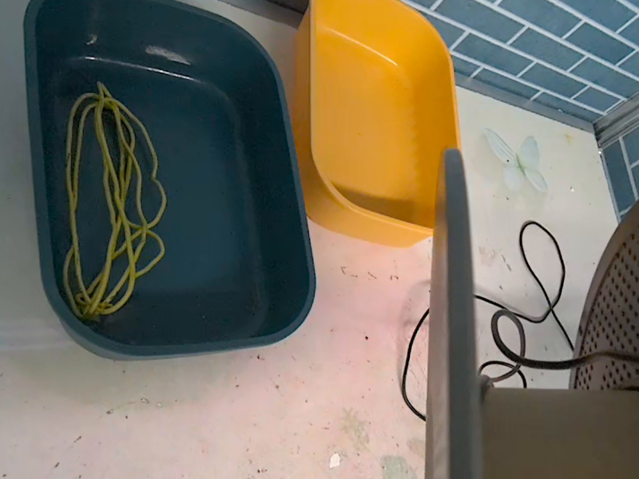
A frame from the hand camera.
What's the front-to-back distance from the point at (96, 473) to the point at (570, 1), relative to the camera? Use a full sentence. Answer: The depth gap between the point at (96, 473) and the farther point at (570, 1) is 9.9 inches.
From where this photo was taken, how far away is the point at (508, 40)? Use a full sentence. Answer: The point at (508, 40) appears at a camera distance of 26.7 inches.
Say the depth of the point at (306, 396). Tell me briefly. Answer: The depth at the point at (306, 396) is 17.5 inches.
